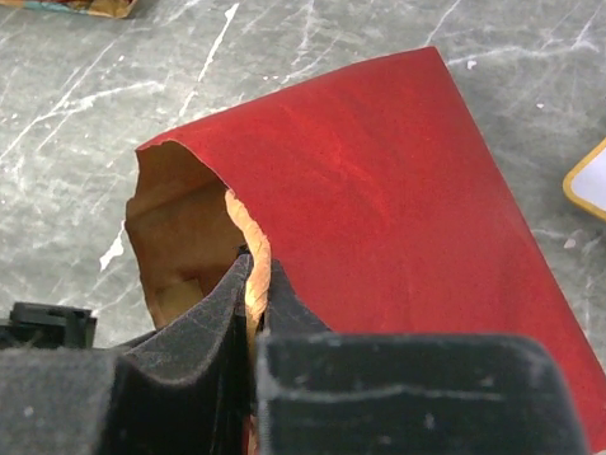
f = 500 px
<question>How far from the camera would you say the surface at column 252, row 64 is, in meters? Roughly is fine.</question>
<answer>0.53 m</answer>
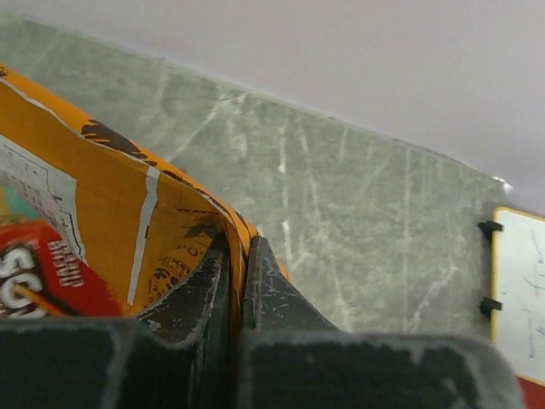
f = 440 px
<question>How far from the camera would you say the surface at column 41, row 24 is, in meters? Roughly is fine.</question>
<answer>0.40 m</answer>
